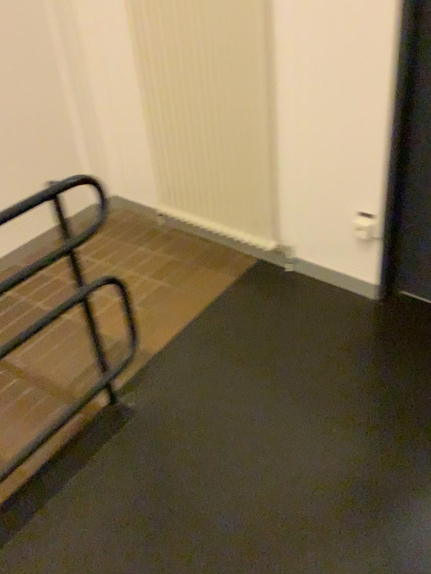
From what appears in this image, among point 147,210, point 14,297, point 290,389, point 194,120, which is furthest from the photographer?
point 147,210

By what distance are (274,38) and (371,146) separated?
0.56m

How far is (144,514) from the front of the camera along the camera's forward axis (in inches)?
67.1

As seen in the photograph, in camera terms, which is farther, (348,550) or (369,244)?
(369,244)

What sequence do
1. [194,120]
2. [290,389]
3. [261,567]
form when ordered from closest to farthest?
[261,567]
[290,389]
[194,120]

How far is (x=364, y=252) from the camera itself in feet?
7.79

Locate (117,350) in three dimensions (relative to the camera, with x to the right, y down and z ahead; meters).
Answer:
(-0.40, 0.26, 2.33)

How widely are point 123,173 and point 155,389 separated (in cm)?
158

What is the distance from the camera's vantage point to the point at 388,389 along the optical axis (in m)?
2.02

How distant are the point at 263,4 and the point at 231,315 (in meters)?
1.26

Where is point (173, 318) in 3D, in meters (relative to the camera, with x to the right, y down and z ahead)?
(-0.18, 0.14, 2.49)

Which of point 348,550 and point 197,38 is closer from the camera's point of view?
point 348,550

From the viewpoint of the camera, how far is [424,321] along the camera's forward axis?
7.60 ft

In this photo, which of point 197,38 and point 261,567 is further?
point 197,38

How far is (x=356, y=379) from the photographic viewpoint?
2.07m

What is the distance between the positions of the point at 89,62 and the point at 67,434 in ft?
6.24

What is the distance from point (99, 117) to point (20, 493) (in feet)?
6.81

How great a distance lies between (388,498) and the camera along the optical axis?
167 cm

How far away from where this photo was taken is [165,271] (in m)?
2.80

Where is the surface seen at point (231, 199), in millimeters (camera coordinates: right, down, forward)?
(78, -414, 2630)

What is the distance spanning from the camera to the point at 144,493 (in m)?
1.77

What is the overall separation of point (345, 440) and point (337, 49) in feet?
4.47

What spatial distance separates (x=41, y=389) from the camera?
2.36m
